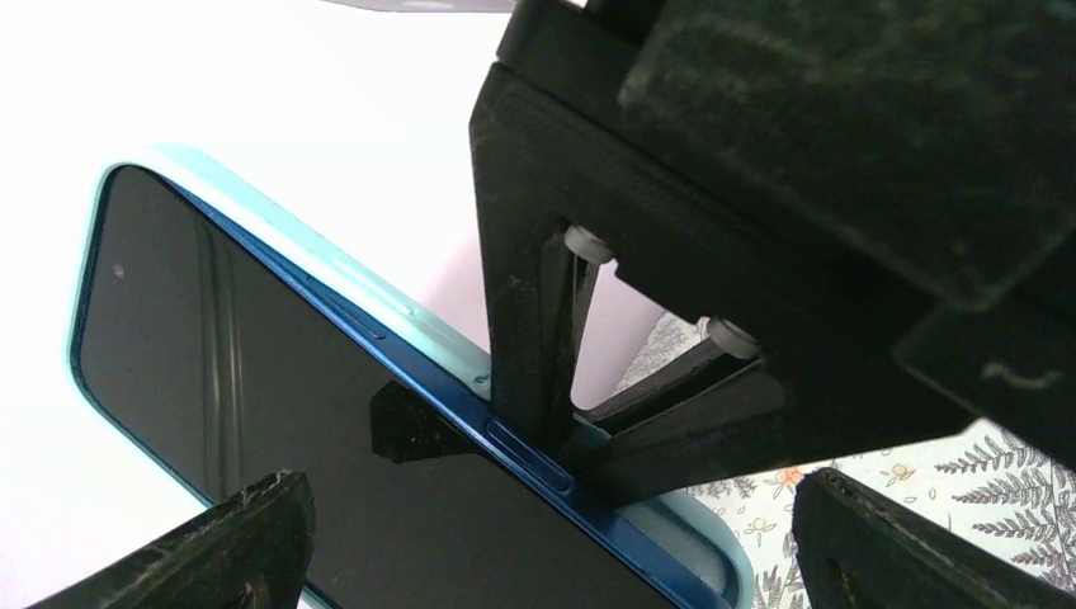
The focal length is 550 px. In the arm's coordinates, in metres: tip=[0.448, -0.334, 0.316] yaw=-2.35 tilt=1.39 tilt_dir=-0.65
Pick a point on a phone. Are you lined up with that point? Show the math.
Phone: at (263, 364)
Going straight down, the gripper lands at: (550, 501)
Gap right in the picture ≈ -0.041 m
Gap up in the picture ≈ 0.024 m
Picture right, in the arm's axes = (cos(yaw), sin(yaw)) = (cos(-2.35), sin(-2.35)) = (-0.703, -0.711)
Picture up, in the arm's axes = (-sin(yaw), cos(yaw)) = (0.711, -0.703)
Move = gap right · picture right + gap up · picture up = -0.041 · (-0.703, -0.711) + 0.024 · (0.711, -0.703) = (0.046, 0.012) m
New position = tip + move = (0.448, -0.334) + (0.046, 0.012) = (0.494, -0.322) m
Length of the move = √(0.046² + 0.012²) = 0.048 m
Lined up (within 0.02 m)? 0.048 ≥ 0.02, so no
